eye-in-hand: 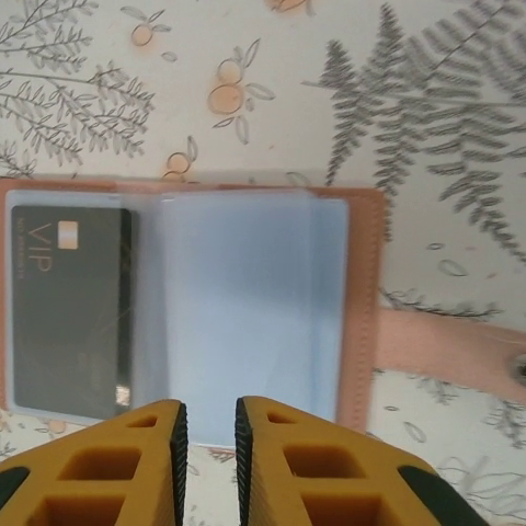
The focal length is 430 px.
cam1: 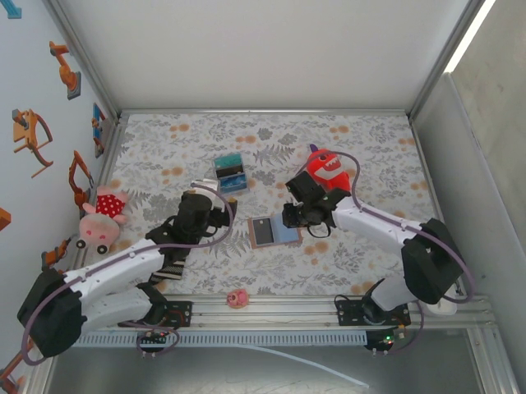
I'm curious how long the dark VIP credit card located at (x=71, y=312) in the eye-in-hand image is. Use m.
0.089
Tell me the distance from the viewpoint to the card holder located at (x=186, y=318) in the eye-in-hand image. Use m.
0.166
